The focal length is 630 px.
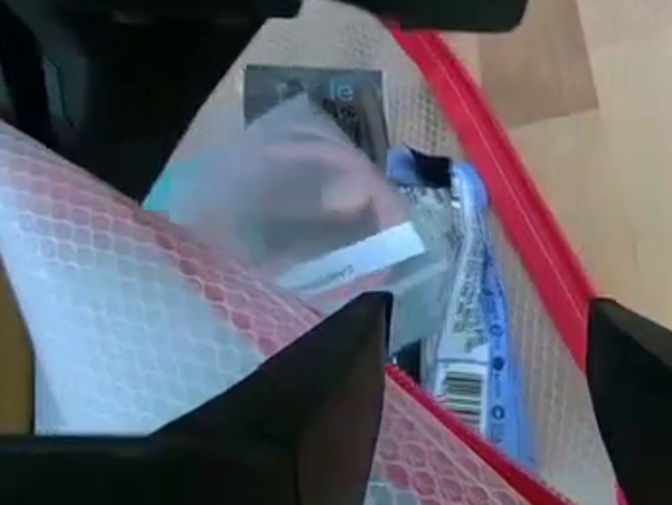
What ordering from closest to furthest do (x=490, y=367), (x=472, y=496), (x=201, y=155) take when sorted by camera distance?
(x=472, y=496) → (x=490, y=367) → (x=201, y=155)

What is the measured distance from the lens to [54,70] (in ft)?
0.450

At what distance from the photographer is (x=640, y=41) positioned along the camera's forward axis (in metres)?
0.227

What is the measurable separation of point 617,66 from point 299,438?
0.220 m

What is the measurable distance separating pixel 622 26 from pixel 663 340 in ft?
0.646

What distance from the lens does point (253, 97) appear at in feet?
0.958

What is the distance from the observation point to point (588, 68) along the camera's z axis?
0.234m

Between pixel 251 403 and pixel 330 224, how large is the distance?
0.497ft

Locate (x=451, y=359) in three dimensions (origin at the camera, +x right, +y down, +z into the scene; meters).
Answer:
(0.036, 0.033, 0.191)

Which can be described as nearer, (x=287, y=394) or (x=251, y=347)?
(x=287, y=394)

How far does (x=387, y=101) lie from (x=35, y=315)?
0.576 ft

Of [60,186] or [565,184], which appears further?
[565,184]

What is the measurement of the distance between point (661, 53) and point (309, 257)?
15.4 centimetres

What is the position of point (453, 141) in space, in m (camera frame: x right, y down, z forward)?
(0.047, -0.044, 0.245)

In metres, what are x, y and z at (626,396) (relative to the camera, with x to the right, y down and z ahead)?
(0.039, 0.019, 0.080)

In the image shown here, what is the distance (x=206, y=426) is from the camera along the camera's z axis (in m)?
0.064

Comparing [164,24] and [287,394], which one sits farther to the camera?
[164,24]

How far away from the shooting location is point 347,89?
274 mm

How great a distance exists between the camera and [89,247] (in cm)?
13.4

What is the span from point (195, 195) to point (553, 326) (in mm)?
141

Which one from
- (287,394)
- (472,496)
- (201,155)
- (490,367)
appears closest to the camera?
(287,394)

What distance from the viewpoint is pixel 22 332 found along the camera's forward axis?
27.2 cm

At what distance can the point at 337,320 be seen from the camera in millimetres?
94
